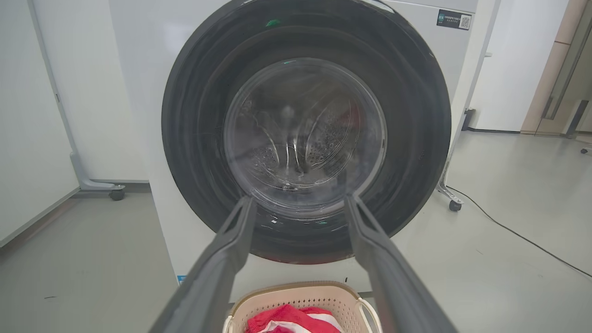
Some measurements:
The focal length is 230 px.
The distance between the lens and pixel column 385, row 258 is 6.9 centimetres.
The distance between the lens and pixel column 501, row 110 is 258.1 centimetres.
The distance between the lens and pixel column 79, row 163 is 98.3 centimetres.
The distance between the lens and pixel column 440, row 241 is 88.3 centimetres.
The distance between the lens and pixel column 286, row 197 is 47.6 centimetres.
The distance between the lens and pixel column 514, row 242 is 89.4 centimetres.
